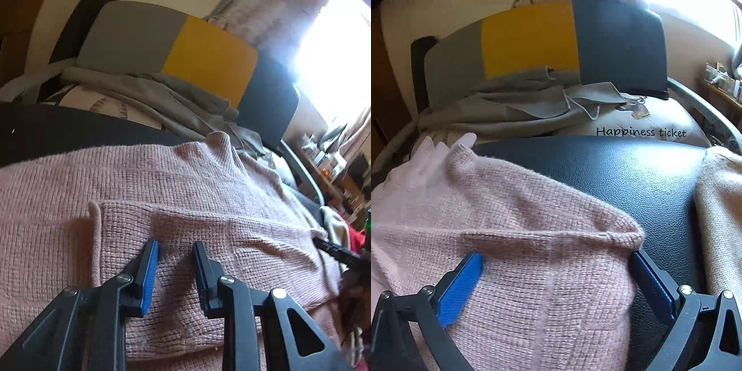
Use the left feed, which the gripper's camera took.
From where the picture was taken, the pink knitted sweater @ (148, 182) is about 14.9 centimeters away.
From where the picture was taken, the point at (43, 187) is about 10.9 centimeters away.
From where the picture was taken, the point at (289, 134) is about 116.2 centimeters away.
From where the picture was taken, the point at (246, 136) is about 68.4 centimeters away.
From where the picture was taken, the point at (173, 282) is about 10.5 centimeters away.
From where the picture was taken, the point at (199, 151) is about 21.2 centimeters away.
